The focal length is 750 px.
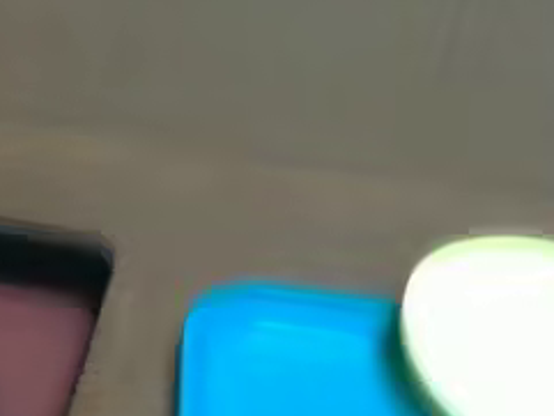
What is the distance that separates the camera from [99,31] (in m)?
0.583

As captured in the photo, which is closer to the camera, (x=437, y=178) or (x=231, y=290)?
(x=231, y=290)

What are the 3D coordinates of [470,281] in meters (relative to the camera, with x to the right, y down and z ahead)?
(0.101, 0.040, 0.441)

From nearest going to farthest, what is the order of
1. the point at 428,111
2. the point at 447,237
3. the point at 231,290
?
the point at 231,290 < the point at 447,237 < the point at 428,111

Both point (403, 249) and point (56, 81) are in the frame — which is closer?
point (403, 249)

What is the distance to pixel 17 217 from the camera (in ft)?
1.538

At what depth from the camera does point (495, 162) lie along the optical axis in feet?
2.151

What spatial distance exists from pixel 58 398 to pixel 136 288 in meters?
0.106

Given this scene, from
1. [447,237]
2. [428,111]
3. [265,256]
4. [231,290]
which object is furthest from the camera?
[428,111]

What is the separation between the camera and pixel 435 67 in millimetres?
616

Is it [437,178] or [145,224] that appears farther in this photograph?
[437,178]

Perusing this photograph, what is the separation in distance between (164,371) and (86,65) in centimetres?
31.6

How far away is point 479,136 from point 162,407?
39.4 cm

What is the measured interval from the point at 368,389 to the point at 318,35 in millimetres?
307

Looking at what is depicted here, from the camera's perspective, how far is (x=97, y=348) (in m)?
0.373

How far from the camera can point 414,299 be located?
0.402 m

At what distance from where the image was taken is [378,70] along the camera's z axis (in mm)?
614

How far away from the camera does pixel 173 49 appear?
59.4cm

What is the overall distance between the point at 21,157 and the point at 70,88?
0.086 metres

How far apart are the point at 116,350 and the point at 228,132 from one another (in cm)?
29.1

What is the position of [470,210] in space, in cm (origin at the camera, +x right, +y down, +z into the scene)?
(13.9, 0.2, 60.4)

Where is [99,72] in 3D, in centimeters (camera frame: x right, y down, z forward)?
(-14.5, -11.1, 59.8)

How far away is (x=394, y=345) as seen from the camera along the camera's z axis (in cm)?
42.2
